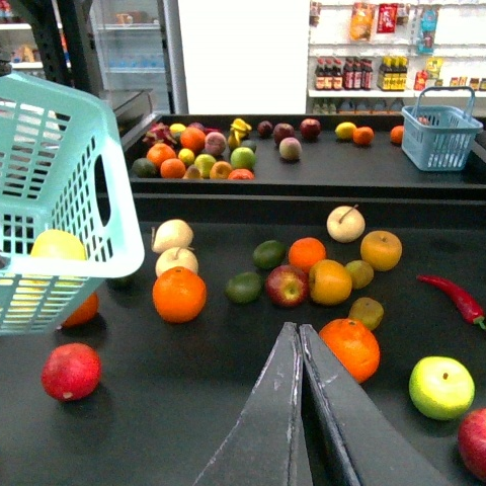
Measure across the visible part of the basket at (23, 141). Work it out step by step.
True size ≈ 29.8 cm
Edges: (40, 79), (40, 332)
Size in the image = 332 − 79 = 253 px
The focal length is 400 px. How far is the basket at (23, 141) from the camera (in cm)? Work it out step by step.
Distance from the camera = focal length × true size / size in the image = 400 × 29.8 / 253 = 47.1 cm
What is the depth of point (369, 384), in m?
0.602
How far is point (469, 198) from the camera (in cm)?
107.0
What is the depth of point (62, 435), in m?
0.544
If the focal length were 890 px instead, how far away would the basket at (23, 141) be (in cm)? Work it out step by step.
Distance from the camera = focal length × true size / size in the image = 890 × 29.8 / 253 = 104.8 cm
